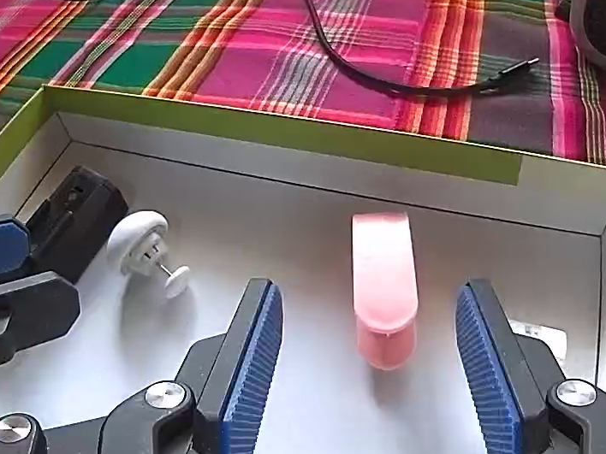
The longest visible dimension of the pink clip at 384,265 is 0.05 meters.
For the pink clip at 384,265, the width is 0.02 meters.
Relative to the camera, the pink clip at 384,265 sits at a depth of 0.15 meters.
